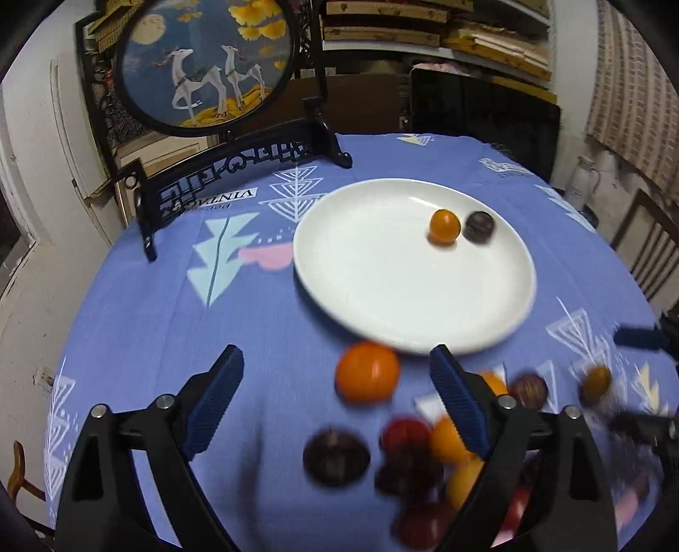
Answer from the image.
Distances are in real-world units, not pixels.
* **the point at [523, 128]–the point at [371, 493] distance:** 1.549 m
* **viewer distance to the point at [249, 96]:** 0.331 m
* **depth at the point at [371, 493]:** 0.129 m
